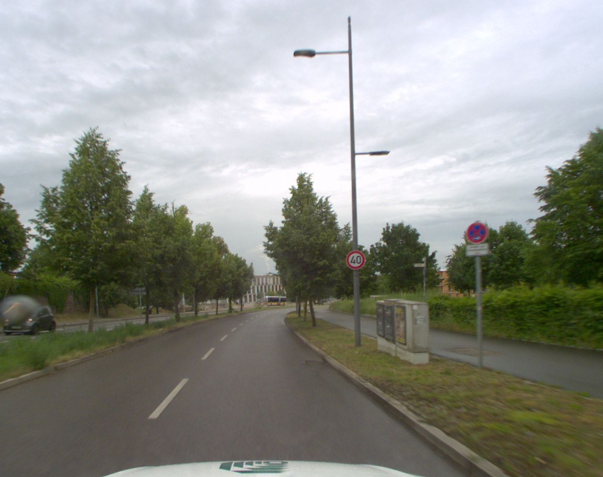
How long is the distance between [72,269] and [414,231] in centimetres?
3412

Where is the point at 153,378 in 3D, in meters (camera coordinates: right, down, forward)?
(-3.05, 2.81, 7.94)

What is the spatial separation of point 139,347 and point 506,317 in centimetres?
1241

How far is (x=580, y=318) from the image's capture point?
11300 millimetres

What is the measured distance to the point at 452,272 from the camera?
61056 millimetres

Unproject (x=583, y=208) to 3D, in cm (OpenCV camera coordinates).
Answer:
(1403, -130, 2375)

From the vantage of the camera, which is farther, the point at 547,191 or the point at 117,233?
the point at 547,191

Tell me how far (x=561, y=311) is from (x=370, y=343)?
518 cm

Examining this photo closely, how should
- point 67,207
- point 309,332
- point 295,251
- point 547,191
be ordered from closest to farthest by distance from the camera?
point 67,207 → point 309,332 → point 295,251 → point 547,191

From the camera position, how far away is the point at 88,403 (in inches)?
229

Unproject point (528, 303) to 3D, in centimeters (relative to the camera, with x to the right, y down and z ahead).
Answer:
(658, 198, 1317)

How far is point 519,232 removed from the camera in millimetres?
46811

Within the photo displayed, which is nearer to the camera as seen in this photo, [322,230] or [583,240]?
[322,230]

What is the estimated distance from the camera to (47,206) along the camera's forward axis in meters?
13.6

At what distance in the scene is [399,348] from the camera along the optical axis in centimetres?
1032

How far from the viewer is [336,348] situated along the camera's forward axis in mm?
13128

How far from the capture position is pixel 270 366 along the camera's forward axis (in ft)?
32.5

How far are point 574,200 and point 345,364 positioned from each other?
20.2 m

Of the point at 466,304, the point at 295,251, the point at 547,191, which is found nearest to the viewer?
the point at 466,304

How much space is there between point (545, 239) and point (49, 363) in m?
25.6

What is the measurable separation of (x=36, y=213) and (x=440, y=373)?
537 inches

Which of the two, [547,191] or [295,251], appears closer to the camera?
[295,251]

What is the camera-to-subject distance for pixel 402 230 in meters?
40.3
